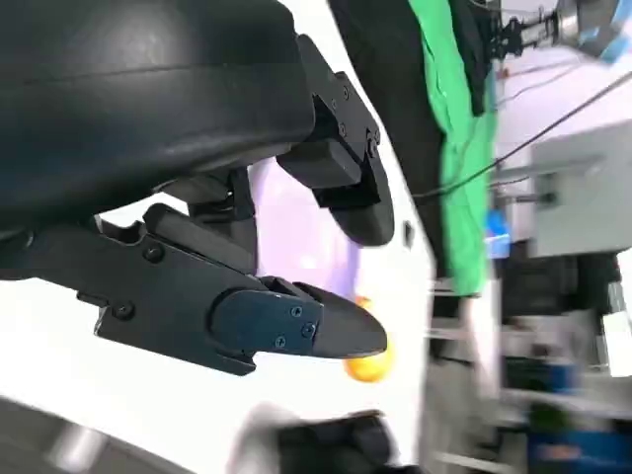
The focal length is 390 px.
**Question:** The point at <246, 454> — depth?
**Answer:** 308 millimeters.

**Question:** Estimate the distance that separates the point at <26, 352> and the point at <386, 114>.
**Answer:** 568 millimeters.

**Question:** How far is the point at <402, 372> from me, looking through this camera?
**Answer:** 647 millimeters.

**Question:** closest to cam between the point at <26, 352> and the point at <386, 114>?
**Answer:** The point at <26, 352>.

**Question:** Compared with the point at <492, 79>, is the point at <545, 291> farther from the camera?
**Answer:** Yep.

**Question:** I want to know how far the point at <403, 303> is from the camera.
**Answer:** 674 millimeters.

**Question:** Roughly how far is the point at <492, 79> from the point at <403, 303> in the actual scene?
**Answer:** 834 millimeters.

